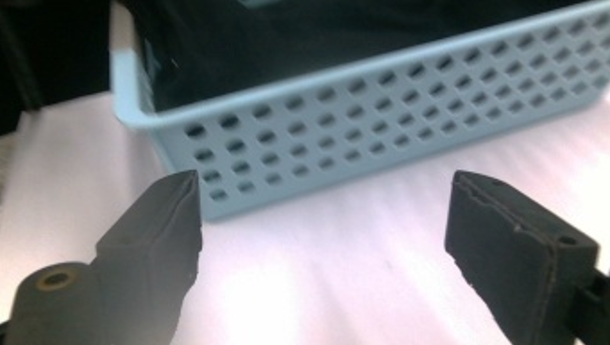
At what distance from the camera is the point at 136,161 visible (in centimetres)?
25.2

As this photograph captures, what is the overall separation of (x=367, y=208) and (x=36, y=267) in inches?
7.24

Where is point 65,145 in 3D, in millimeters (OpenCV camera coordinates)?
(-169, -19, 265)

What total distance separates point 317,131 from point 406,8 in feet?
0.586

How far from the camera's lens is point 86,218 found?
22.3 centimetres

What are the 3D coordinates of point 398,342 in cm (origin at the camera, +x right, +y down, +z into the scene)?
(4.1, 7.4, 17.1)

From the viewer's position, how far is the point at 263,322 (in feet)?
0.590

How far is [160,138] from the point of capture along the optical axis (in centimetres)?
16.0

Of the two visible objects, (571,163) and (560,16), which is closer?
(560,16)

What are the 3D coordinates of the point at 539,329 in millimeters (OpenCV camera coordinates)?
(43, 29, 72)

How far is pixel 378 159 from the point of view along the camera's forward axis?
8.83 inches

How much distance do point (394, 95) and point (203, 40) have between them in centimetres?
12.1

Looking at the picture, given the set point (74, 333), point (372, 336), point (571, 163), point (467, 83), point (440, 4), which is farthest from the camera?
point (440, 4)

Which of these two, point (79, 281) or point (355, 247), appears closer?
point (79, 281)

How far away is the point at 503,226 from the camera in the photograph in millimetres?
80

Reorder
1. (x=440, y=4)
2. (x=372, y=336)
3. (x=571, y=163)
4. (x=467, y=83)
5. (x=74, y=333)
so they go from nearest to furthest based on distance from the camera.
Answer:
(x=74, y=333)
(x=372, y=336)
(x=467, y=83)
(x=571, y=163)
(x=440, y=4)

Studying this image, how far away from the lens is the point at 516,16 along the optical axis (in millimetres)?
264

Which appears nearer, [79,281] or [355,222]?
[79,281]

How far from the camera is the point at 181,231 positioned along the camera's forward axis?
3.26 inches

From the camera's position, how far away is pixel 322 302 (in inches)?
7.26

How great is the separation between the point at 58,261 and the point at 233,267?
101 millimetres

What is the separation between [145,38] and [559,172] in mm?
249

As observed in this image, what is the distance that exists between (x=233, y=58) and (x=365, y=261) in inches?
5.94
